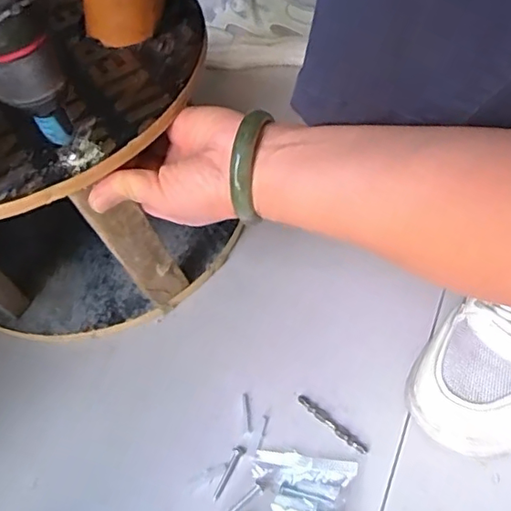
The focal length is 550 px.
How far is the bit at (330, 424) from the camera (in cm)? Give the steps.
Edges: (298, 396), (367, 453)
Actual size ≈ 6.5 cm
Size in the image = √((367 − 298)² + (453 − 396)²) = 89 px
Depth = focal length × actual size ÷ size in the image = 550 × 6.5 ÷ 89 = 40.2 cm
